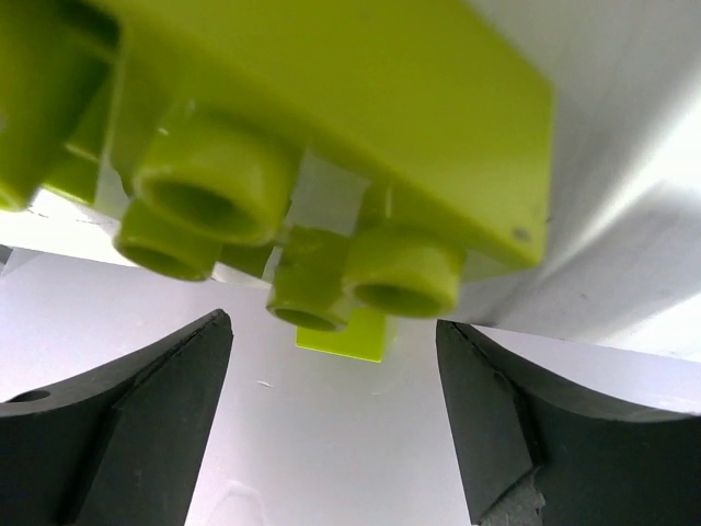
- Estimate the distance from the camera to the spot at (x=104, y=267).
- 219 mm
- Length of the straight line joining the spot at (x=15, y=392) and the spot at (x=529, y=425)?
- 233 mm
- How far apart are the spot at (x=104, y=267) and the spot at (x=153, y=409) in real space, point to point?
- 157 mm
